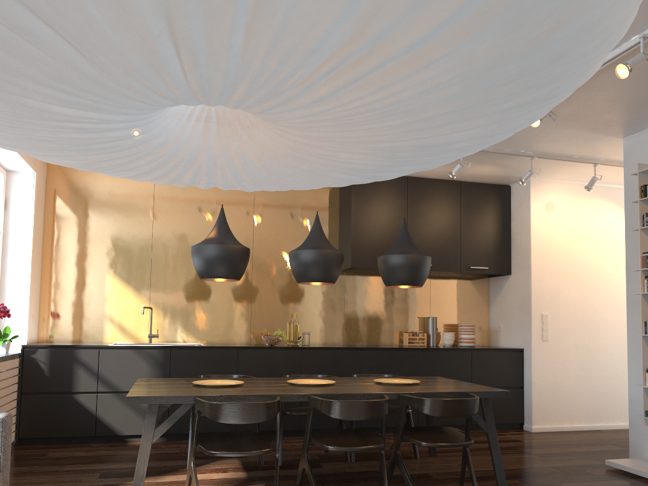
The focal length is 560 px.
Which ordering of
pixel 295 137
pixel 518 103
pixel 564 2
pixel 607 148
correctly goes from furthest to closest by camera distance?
1. pixel 607 148
2. pixel 295 137
3. pixel 518 103
4. pixel 564 2

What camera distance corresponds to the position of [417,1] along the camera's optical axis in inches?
26.8

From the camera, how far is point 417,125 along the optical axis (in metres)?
1.00

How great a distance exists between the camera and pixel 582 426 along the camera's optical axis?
607 cm

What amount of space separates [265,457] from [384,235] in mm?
2717

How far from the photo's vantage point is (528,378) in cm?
606

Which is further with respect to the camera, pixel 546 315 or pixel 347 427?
pixel 546 315

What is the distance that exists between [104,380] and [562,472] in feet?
13.0

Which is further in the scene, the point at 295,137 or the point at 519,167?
the point at 519,167

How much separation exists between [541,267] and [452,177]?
5.57 ft

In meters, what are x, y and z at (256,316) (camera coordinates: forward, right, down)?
(6.18, -0.75, 0.82)

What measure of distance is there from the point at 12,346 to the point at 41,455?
1.13 metres

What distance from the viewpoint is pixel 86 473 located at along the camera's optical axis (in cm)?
398

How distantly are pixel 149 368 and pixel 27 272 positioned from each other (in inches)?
56.7

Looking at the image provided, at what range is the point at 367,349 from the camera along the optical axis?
5.75 meters

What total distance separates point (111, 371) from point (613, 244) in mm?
5578

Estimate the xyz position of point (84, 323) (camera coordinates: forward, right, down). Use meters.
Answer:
(5.72, -2.45, 0.83)

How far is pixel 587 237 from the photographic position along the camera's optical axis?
6.42 meters

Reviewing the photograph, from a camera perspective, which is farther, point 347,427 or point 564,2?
point 347,427

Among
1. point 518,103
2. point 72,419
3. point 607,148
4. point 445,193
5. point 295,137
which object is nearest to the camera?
point 518,103

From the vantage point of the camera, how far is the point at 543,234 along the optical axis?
20.6 ft

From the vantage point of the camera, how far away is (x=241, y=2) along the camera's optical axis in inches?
25.9

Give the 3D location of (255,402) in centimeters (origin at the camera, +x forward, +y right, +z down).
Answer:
(307, -38, 89)
